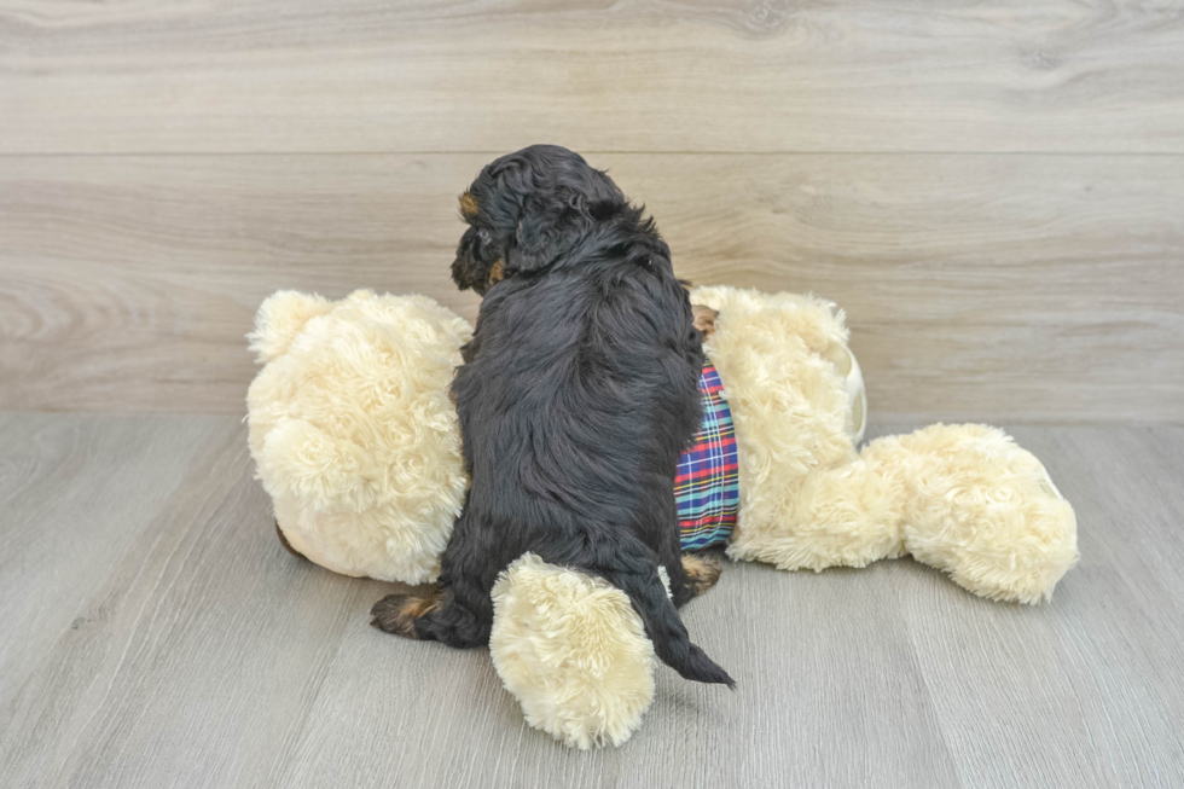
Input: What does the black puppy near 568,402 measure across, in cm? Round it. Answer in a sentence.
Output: The physical width of the black puppy near 568,402 comes out to 13cm.
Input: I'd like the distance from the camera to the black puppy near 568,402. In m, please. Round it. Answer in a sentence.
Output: Looking through the camera, the black puppy near 568,402 is about 0.64m away.
